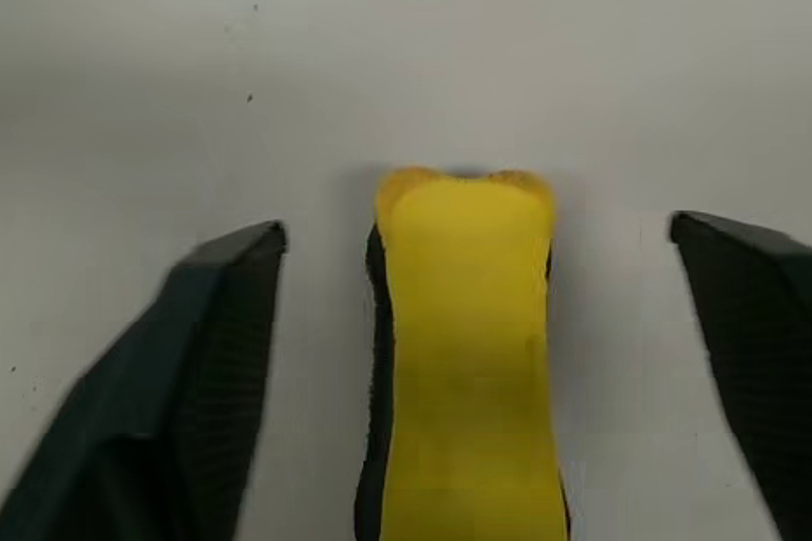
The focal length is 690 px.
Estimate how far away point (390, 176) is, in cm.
14.2
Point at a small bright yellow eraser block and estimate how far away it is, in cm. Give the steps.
Location: (463, 374)
Endpoints: (372, 374), (548, 374)
Span in pixels = 548 - 372 = 176 px
Physical span ~ 3.4 cm
Depth = focal length * physical span / span in pixels = 690 * 3.4 / 176 = 13.3 cm
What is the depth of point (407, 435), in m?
0.120
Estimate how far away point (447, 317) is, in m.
0.128
